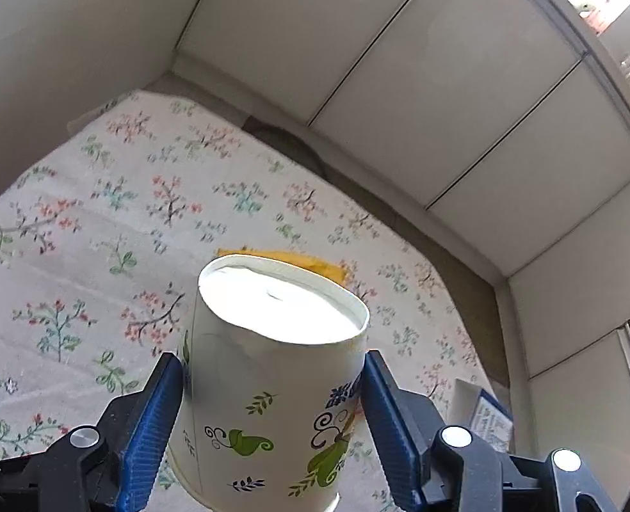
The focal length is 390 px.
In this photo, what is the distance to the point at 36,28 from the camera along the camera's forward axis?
313 mm

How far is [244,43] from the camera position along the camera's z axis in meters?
0.83

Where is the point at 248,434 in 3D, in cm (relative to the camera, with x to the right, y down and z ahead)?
(-1.7, 4.8, 9.7)

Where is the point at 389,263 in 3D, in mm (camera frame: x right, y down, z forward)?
(89, 8, 467)

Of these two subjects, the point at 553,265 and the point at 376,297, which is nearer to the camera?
the point at 376,297

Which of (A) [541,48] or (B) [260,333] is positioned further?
(A) [541,48]

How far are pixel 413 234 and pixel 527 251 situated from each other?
38.8 cm

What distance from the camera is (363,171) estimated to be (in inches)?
40.91

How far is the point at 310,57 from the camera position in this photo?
83.5cm

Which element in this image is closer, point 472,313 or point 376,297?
point 376,297

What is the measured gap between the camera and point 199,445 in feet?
0.34

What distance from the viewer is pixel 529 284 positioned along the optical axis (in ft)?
3.62

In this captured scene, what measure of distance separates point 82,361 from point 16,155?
41.8 centimetres

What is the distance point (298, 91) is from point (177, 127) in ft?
1.92

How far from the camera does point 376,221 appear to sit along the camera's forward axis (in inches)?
19.46

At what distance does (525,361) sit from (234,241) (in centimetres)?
97.6

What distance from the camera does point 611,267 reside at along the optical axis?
84.3cm

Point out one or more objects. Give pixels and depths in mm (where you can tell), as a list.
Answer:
- floral tablecloth (16, 295): 206 mm
- paper cup (267, 396): 95 mm
- yellow wrapper (304, 260)
